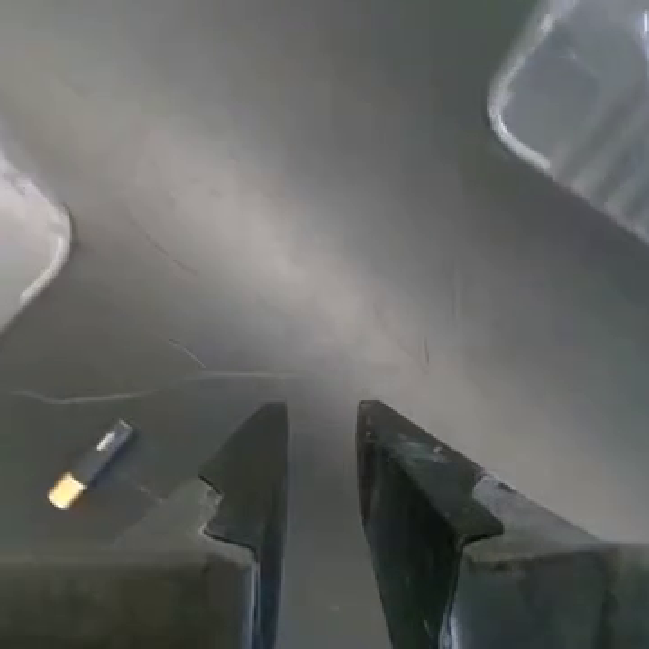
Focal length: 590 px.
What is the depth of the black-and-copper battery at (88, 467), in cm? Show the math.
Actual size ≈ 4.6 cm
Opposite edges: (54, 505), (128, 424)
Size in pixels = sqrt((128 - 54)^2 + (505 - 424)^2) = 110 px
Distance = focal length * actual size / size in pixels = 590 * 4.6 / 110 = 24.7 cm
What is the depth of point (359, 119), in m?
0.27
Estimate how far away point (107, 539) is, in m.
0.25
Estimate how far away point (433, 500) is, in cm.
6.7
